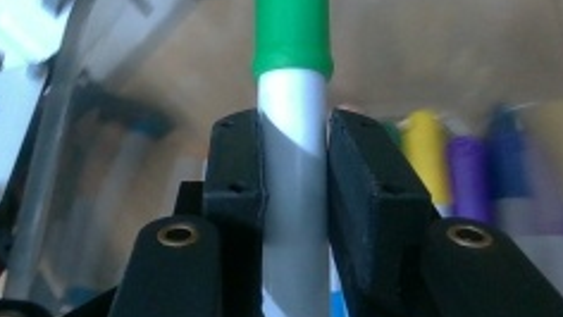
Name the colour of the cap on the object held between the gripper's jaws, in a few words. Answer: Bright green
How much farther into the scene does the spot at pixel (x=34, y=270) lie than the spot at pixel (x=332, y=232)? (Unit: metres) Return JSON. Answer: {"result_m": 0.047}
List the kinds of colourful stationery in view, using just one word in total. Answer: Markers
When you look at this photo, can you tell me which of the two, the spot at pixel (x=65, y=113) or the spot at pixel (x=29, y=84), is positioned farther away from the camera that took it? Return JSON. Answer: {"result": "spot at pixel (x=29, y=84)"}
The spot at pixel (x=3, y=17) from the green-capped white marker at (x=292, y=63), distance? (Unit: metres) Return JSON. Answer: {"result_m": 0.348}
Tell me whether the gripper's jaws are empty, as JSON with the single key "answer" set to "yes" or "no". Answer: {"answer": "no"}
Let me know the depth of the green-capped white marker at (x=292, y=63). (Unit: metres) Return JSON. Answer: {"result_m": 0.104}
